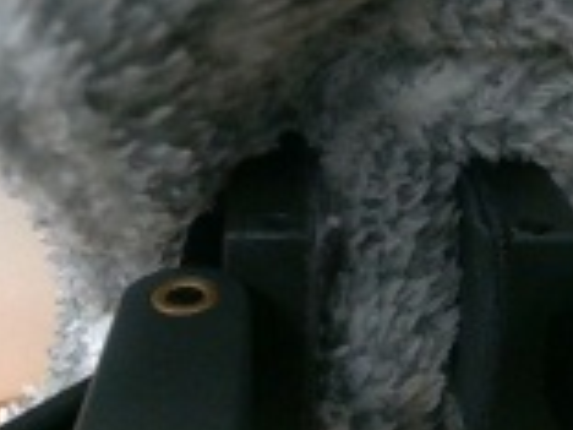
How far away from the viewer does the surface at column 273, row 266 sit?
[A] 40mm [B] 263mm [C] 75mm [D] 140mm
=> C
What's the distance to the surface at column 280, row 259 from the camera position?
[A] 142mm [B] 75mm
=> B
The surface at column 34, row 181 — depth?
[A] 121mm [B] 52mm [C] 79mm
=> C
